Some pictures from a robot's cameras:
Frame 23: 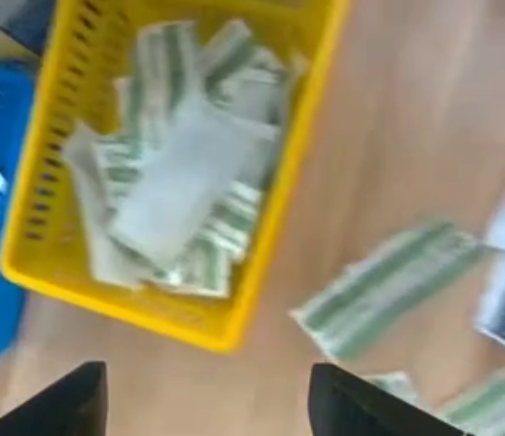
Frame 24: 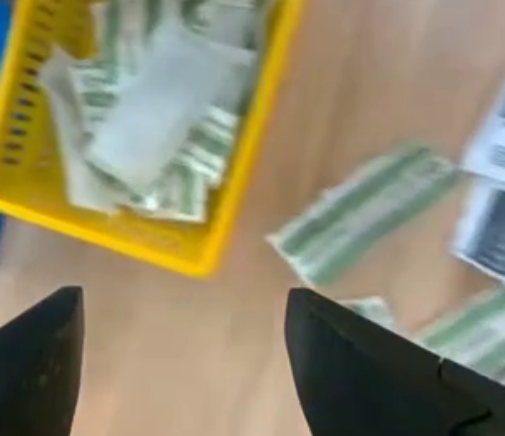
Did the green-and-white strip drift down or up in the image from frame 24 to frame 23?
down

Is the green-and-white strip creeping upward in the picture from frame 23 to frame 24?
yes

